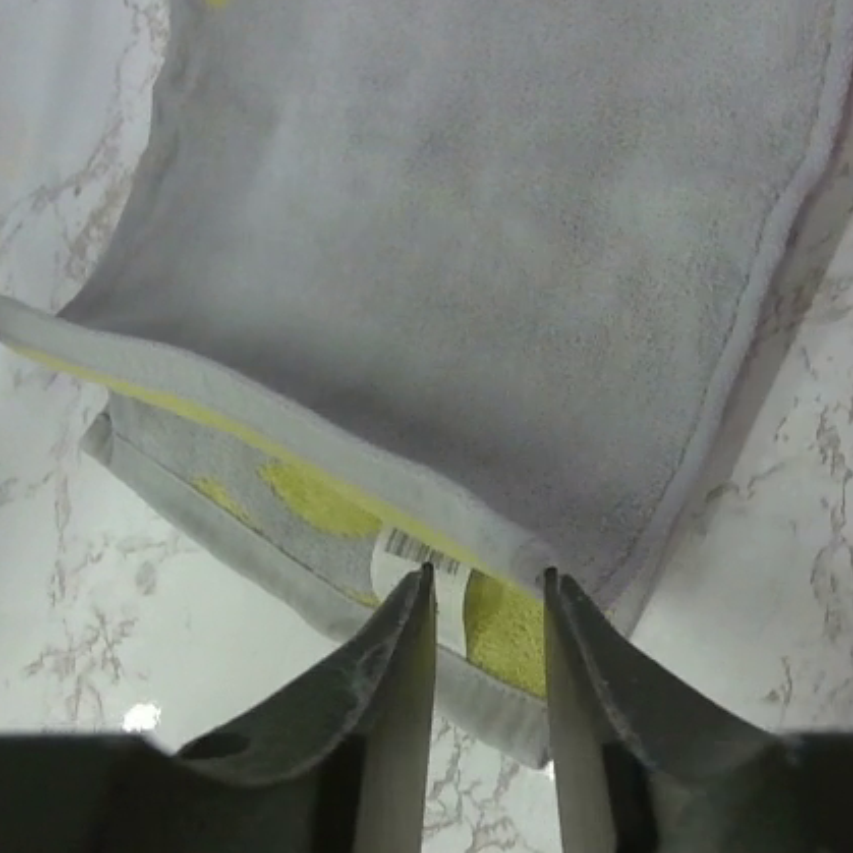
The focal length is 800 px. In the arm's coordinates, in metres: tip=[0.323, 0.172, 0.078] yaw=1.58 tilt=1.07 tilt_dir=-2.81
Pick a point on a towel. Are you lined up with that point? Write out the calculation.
Towel: pixel (446, 247)
Going straight down, the gripper lands at: (621, 587)
Error right in the image ≈ -0.051 m
Error up in the image ≈ 0.101 m
Image right, in the arm's axes = (cos(yaw), sin(yaw)) = (cos(1.58), sin(1.58)) = (-0.009, 1.000)
Image up, in the arm's axes = (-sin(yaw), cos(yaw)) = (-1.000, -0.009)
Move = error right · image right + error up · image up = -0.051 · (-0.009, 1.000) + 0.101 · (-1.000, -0.009) = (-0.101, -0.052) m
Goal = tip + move = (0.323, 0.172) + (-0.101, -0.052) = (0.222, 0.120) m
Distance to move = √((-0.101)² + (-0.052)²) = 0.114 m
Lined up (within 0.02 m)? 0.114 ≥ 0.02, so no
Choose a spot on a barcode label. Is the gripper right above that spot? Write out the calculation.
Barcode label: pixel (402, 542)
Going straight down, the gripper lands at: (621, 587)
Error right in the image ≈ -0.064 m
Error up in the image ≈ 0.014 m
Image right, in the arm's axes = (cos(yaw), sin(yaw)) = (cos(1.58), sin(1.58)) = (-0.009, 1.000)
Image up, in the arm's axes = (-sin(yaw), cos(yaw)) = (-1.000, -0.009)
Move = error right · image right + error up · image up = -0.064 · (-0.009, 1.000) + 0.014 · (-1.000, -0.009) = (-0.013, -0.064) m
Goal = tip + move = (0.323, 0.172) + (-0.013, -0.064) = (0.310, 0.108) m
Distance to move = √((-0.013)² + (-0.064)²) = 0.065 m
Lined up (within 0.02 m)? 0.065 ≥ 0.02, so no
